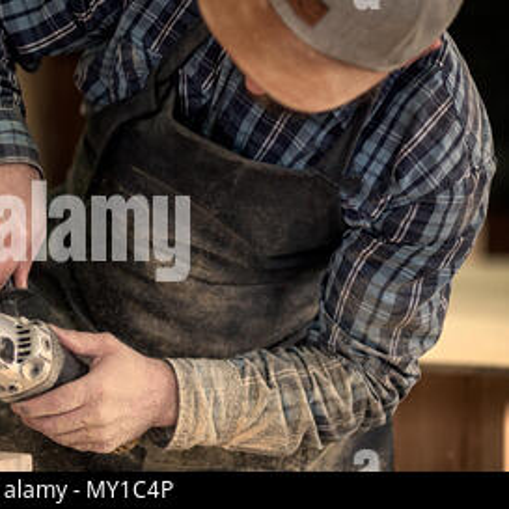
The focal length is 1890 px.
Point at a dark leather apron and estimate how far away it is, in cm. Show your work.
Location: (224, 276)
Edge pixels: (161, 467), (206, 30)
Span in pixels = sqrt((206 - 161)**2 + (467 - 30)**2) = 439 px
True span ~ 47.3 cm
Depth = focal length * true span / span in pixels = 1890 * 47.3 / 439 = 203.6 cm
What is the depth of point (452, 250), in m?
2.05
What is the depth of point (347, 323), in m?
2.08
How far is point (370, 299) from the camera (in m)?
2.06
